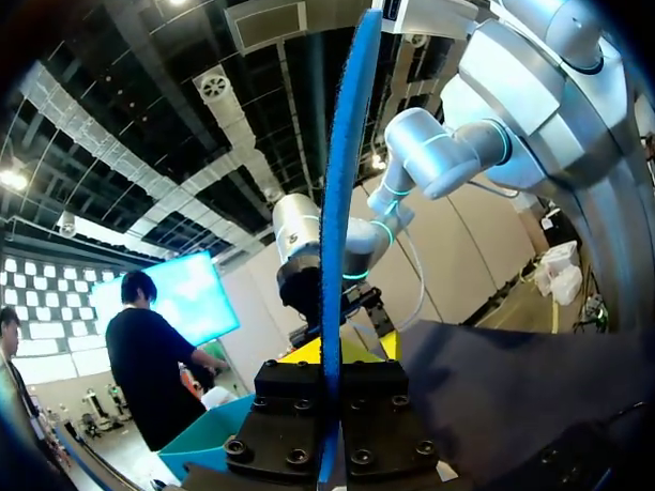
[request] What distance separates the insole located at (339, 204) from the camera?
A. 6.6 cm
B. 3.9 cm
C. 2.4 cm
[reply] A
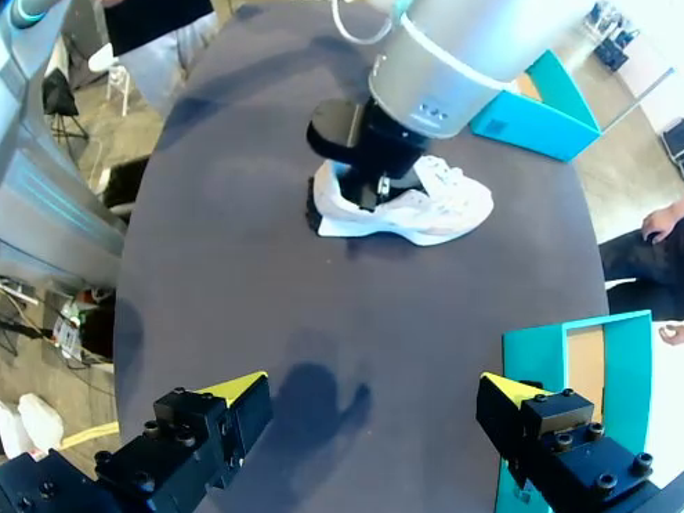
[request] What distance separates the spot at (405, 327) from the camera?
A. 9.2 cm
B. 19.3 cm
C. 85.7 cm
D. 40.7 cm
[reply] D
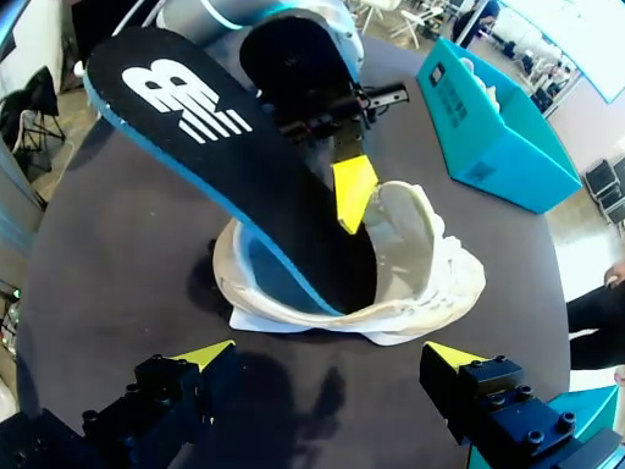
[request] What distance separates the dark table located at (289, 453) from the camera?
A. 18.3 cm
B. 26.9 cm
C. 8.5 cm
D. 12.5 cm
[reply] A
